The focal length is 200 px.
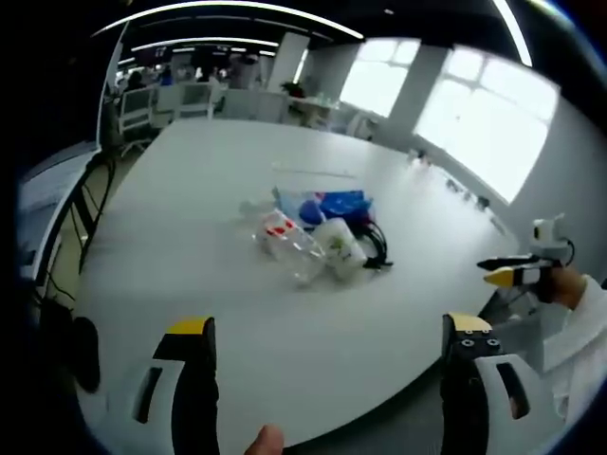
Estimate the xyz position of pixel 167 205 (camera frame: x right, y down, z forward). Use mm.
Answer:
(-315, -57, 313)

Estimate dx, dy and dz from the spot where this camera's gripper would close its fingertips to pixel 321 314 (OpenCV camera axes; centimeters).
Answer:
(-0.1, 6.3, 14.3)

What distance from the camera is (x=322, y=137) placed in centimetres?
98.1

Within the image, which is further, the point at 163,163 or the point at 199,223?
the point at 163,163

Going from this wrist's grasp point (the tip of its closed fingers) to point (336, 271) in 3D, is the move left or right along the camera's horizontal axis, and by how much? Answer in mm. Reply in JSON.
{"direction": "right", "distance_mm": 22}

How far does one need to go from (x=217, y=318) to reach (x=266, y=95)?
1393 millimetres

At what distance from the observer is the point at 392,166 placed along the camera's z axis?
0.99 metres

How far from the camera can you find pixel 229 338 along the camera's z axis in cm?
19.8

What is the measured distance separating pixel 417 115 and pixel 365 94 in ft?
4.67

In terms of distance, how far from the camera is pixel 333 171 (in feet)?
2.17

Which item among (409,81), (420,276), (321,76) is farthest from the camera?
(321,76)

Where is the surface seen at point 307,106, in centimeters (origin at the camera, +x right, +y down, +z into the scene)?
(-30.4, -242.0, 329.0)

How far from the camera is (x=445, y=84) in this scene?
1.87 metres

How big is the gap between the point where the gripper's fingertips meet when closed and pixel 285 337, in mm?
137

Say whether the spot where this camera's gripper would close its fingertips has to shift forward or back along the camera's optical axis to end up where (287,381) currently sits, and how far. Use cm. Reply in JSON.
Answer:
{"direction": "forward", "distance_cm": 5.9}

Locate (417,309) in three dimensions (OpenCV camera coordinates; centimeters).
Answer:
(17.2, 13.9, 32.2)

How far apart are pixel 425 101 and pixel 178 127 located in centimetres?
307.3

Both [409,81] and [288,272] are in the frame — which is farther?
[409,81]

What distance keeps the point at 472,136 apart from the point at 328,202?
2563 mm

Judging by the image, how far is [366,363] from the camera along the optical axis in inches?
8.88

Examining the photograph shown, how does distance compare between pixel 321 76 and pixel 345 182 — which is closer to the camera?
pixel 345 182

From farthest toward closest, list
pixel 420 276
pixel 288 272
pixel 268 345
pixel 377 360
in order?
pixel 420 276
pixel 288 272
pixel 377 360
pixel 268 345

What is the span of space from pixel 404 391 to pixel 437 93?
10.690 ft

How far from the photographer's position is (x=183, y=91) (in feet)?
4.72

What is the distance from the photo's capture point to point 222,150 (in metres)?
0.55

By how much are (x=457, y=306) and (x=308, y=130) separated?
3.536 feet

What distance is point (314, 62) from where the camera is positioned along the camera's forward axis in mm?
4498
